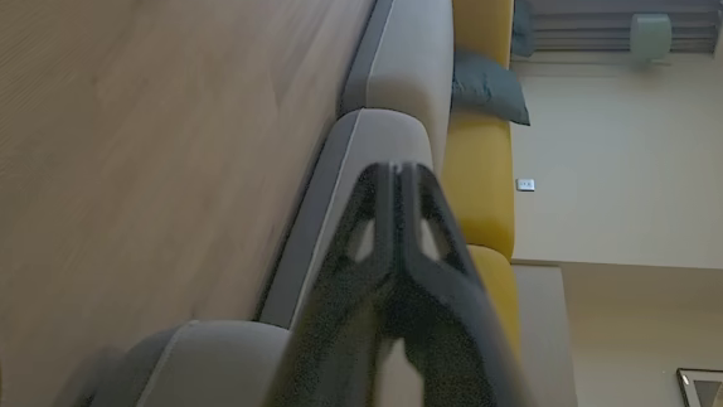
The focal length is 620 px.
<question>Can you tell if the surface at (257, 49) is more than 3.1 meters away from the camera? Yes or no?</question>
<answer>no</answer>
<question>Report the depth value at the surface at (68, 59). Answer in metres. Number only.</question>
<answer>0.77</answer>
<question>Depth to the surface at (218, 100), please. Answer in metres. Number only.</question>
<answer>1.20</answer>
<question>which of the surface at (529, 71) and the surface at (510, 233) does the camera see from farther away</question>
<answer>surface at (529, 71)</answer>
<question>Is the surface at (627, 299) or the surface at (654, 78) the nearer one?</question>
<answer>surface at (627, 299)</answer>
